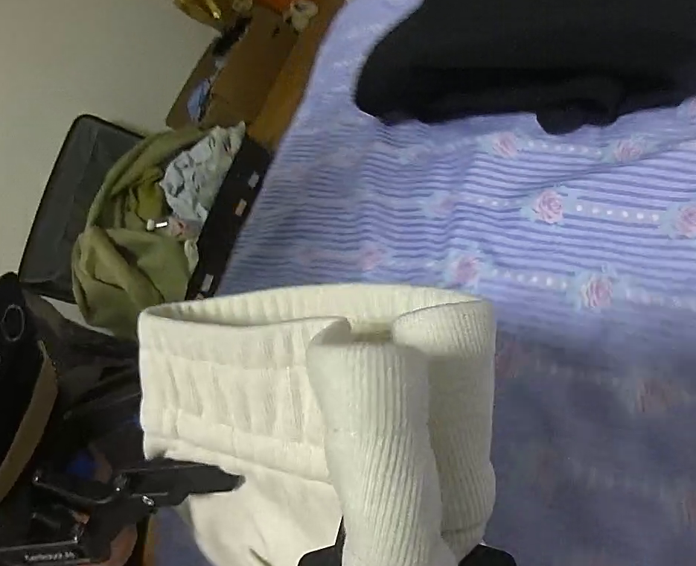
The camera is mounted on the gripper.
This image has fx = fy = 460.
- Report the depth value at the spot at pixel (519, 70). Measure in metres.
- 0.264m
- Range to the spot at pixel (607, 427) (metres)?
- 0.199m
- Tell me how far it is between the spot at pixel (470, 35) and the spot at pixel (586, 403). Measure in metres.
- 0.259m
